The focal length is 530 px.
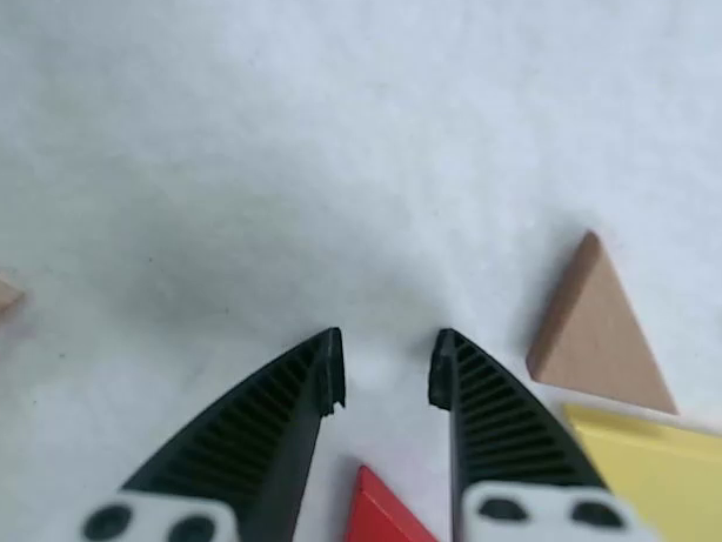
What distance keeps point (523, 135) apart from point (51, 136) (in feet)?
0.303

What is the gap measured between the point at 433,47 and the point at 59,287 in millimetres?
97

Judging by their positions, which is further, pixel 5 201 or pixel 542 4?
pixel 5 201

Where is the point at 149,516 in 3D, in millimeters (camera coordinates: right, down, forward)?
(-29, 34, 73)

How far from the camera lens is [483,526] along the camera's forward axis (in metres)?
0.071

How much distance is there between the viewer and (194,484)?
3.26 inches

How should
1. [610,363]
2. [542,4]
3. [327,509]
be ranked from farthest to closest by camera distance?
[327,509] → [610,363] → [542,4]

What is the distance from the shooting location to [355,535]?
0.469 feet

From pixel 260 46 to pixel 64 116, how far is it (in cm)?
4.2

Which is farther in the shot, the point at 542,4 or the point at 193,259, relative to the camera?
the point at 193,259

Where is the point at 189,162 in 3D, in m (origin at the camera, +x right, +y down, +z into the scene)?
(-0.034, -0.022, 0.107)

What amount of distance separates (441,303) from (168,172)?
63 mm

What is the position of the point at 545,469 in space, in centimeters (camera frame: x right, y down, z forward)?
(2.9, 3.1, 8.3)

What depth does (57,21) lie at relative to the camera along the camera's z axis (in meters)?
0.097

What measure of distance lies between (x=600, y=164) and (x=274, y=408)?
76mm

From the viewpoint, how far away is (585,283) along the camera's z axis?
10.4cm

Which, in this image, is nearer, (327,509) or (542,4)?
(542,4)

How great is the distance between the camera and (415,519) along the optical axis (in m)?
0.145

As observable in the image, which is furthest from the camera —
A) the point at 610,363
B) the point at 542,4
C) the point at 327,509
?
the point at 327,509

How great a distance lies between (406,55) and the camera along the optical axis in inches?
3.73

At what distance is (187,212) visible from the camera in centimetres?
11.2

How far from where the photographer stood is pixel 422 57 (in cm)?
9.5
